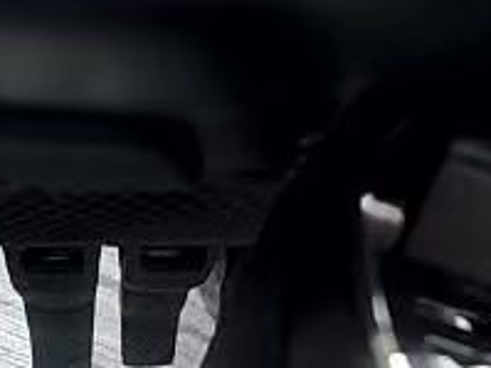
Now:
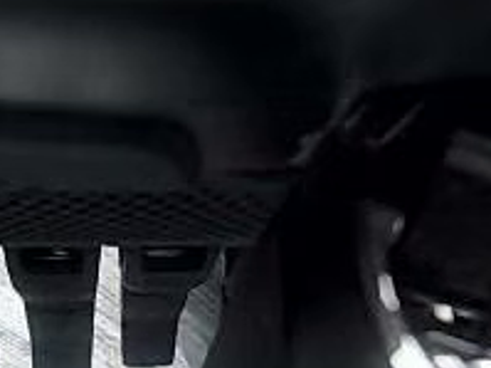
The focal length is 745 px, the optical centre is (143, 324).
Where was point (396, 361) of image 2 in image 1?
moved
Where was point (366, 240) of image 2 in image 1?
on the gripper
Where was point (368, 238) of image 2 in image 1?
on the gripper
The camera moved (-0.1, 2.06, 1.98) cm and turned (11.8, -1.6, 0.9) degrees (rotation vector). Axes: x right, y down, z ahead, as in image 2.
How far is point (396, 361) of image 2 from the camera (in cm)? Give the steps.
Match in image 1: it moved, so can't triangulate
Estimated depth ≈ 5.9 cm
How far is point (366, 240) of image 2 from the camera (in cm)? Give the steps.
Match in image 1: it moves with the camera, so can't triangulate
Estimated depth ≈ 6.2 cm
